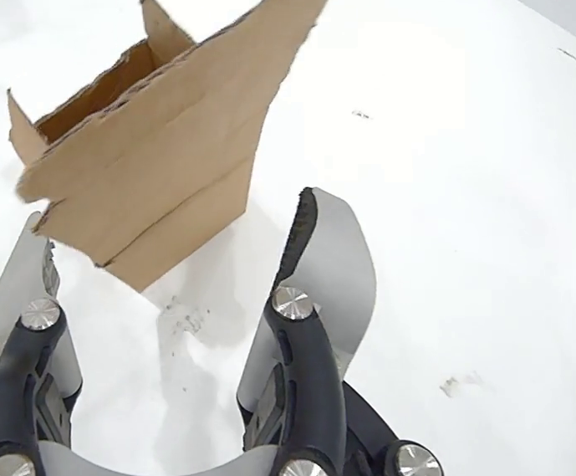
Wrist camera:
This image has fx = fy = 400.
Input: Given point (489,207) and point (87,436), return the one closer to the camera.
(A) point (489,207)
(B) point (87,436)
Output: (B) point (87,436)
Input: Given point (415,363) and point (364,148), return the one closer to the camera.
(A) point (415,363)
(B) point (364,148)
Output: (A) point (415,363)
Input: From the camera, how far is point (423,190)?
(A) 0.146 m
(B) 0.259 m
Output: (B) 0.259 m
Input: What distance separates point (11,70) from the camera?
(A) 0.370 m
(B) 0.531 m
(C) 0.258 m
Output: (C) 0.258 m
